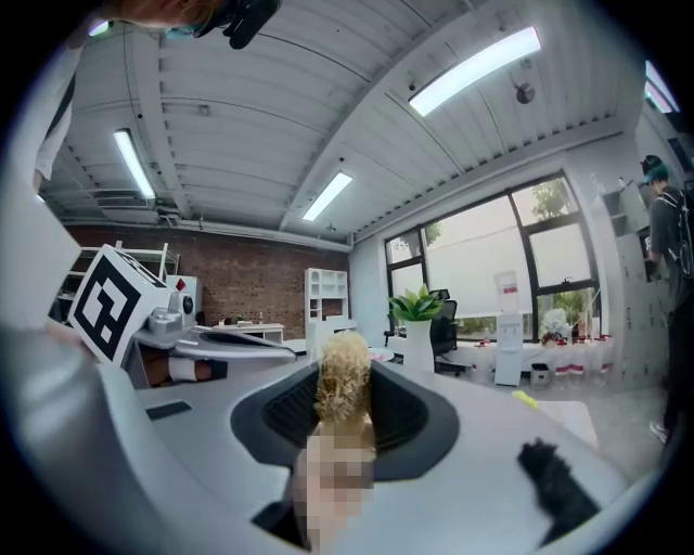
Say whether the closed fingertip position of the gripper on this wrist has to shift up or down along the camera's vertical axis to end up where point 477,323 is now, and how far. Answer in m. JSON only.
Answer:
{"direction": "down", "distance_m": 0.630}

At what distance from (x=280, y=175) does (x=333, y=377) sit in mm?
2662

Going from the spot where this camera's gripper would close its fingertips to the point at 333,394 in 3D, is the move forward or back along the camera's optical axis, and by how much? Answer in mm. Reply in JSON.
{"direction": "back", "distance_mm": 28}

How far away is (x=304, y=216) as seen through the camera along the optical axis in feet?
8.352

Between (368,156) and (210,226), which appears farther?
(210,226)

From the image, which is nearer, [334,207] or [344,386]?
[344,386]

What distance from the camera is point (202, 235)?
99.45 inches

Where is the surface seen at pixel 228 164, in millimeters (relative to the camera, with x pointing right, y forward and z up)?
(-1623, 1590, 1533)

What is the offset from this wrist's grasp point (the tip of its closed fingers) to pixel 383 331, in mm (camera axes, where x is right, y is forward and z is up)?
(704, 3258, -1050)

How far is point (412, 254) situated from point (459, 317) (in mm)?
1495

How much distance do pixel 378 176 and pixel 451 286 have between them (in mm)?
2133

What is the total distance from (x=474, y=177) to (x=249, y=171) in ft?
10.539

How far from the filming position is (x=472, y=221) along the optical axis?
222.6 centimetres

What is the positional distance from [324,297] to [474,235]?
3.176 m

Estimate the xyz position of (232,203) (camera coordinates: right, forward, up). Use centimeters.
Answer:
(-212.3, 240.1, 137.7)

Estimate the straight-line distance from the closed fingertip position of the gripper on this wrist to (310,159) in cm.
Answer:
239.4

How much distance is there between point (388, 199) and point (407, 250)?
112.2cm

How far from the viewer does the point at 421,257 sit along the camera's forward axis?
2984mm

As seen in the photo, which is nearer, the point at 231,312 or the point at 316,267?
the point at 231,312

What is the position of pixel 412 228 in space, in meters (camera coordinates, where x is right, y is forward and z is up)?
(1.293, 3.204, 1.078)

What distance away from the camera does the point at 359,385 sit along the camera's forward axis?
0.269 ft

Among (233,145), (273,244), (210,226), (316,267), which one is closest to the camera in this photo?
(233,145)

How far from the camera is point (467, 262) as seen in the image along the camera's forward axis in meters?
2.294

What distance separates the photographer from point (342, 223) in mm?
3606

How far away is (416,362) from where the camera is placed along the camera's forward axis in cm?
39.4

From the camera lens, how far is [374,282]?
3641 millimetres

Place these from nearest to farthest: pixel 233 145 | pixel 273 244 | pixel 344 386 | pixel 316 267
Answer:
pixel 344 386
pixel 233 145
pixel 273 244
pixel 316 267
